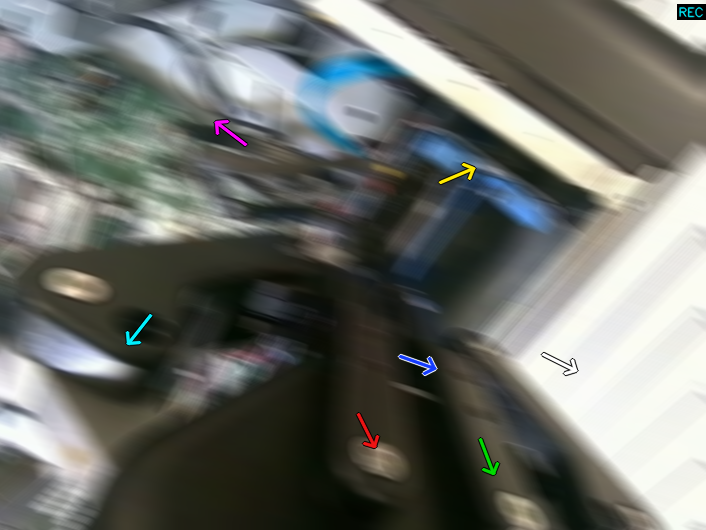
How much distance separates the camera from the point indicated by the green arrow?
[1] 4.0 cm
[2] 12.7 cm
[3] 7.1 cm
[3] 7.1 cm
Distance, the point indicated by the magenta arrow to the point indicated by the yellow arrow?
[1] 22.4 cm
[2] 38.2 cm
[1] 22.4 cm
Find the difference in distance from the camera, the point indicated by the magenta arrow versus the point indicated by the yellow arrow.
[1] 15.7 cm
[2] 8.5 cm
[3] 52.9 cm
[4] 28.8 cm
[1] 15.7 cm
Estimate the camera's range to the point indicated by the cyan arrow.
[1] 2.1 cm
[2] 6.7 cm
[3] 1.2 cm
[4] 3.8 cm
[2] 6.7 cm
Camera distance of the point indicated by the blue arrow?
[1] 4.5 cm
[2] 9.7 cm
[2] 9.7 cm
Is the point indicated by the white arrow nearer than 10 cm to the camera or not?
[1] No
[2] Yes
[1] No
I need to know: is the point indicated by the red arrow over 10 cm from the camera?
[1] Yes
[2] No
[2] No
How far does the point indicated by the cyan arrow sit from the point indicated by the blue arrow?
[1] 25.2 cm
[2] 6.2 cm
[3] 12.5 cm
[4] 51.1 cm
[2] 6.2 cm
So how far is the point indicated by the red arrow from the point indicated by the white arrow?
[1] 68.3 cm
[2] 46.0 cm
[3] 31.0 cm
[3] 31.0 cm
